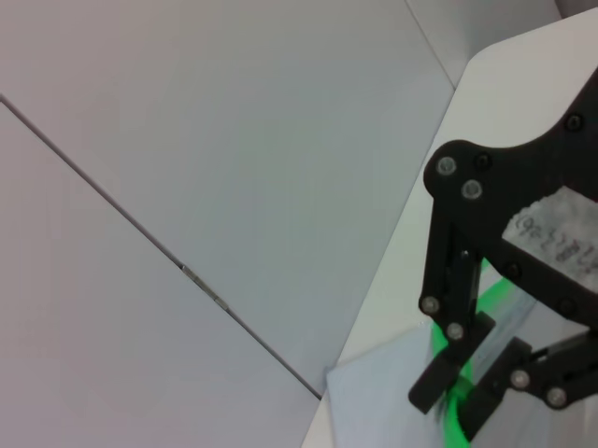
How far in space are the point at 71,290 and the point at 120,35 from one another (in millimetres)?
152

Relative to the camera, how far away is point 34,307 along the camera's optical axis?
0.300 meters

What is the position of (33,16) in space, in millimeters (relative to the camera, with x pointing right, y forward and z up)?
(-138, 305, 112)

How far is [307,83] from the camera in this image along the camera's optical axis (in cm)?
45.2

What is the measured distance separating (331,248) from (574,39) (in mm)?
312

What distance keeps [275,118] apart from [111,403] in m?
0.226

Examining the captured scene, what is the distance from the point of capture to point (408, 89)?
0.551 m

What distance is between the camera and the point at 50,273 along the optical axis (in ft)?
1.007

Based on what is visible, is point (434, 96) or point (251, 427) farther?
point (434, 96)

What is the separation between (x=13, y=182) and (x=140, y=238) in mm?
77

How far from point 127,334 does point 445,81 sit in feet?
1.404

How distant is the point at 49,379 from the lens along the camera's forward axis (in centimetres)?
30.4

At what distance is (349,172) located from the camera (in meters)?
0.484

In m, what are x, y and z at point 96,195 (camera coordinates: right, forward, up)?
(-0.112, 0.326, 0.018)

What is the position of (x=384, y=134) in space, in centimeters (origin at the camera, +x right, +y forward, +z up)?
(8.4, 52.1, 8.4)

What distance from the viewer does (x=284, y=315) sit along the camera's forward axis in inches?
16.64

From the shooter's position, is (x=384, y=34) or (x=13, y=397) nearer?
(x=13, y=397)

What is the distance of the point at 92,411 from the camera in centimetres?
31.9

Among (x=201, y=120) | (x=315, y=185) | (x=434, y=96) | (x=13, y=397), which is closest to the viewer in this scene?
(x=13, y=397)

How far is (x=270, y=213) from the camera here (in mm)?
418

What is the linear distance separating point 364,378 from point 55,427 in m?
0.218

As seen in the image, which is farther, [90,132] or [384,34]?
[384,34]

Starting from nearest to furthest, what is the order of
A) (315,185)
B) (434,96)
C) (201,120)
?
(201,120)
(315,185)
(434,96)
